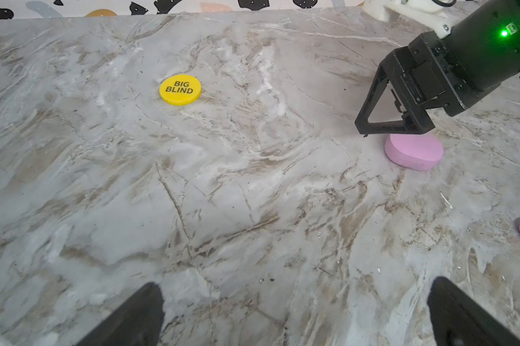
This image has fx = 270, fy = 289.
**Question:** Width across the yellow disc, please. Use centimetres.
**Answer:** 5.1 centimeters

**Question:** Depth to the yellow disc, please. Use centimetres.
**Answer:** 34.2 centimeters

